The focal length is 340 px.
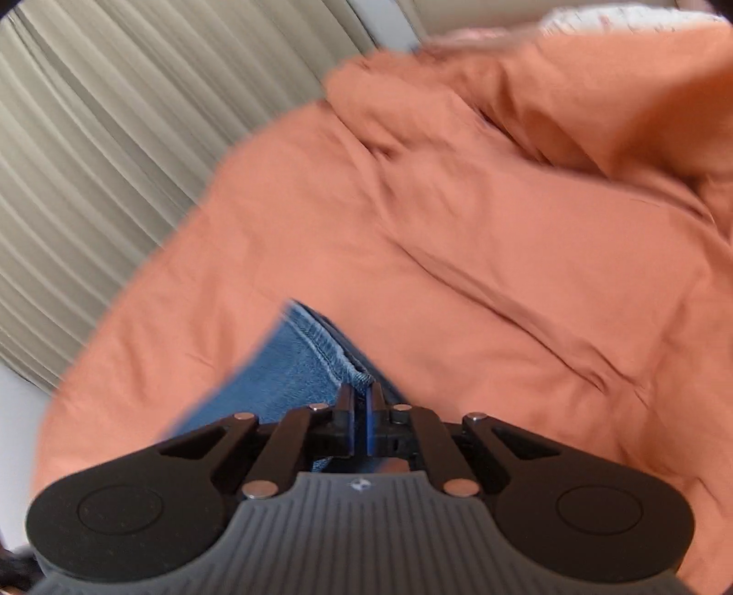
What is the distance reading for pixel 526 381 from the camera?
7.20 inches

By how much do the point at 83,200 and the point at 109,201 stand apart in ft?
0.43

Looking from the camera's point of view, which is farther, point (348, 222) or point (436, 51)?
point (436, 51)

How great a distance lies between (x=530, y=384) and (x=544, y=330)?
33mm

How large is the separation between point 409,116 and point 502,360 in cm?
28.4

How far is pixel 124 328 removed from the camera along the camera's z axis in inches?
24.71

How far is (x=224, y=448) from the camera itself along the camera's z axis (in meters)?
0.07

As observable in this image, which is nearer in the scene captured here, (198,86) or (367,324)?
(367,324)

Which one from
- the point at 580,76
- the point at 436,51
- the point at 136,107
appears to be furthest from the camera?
the point at 136,107

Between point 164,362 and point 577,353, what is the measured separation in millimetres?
499

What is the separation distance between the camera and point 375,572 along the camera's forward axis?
39mm

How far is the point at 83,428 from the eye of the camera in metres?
0.50

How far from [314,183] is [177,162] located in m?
1.01

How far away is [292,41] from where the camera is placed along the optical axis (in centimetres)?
103.4

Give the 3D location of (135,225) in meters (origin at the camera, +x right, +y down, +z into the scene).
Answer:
(-0.931, -0.346, 1.173)

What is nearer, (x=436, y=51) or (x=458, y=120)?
(x=458, y=120)

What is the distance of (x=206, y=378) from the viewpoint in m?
0.37

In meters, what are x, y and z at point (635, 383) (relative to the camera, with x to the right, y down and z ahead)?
(0.161, 0.043, 0.150)

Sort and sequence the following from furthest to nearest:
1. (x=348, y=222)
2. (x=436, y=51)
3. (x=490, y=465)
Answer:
(x=436, y=51) → (x=348, y=222) → (x=490, y=465)

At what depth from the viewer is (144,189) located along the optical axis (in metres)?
1.11

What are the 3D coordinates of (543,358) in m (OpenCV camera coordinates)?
(0.111, 0.030, 0.186)

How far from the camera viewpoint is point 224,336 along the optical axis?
0.39 metres

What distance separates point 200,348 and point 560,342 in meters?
0.40
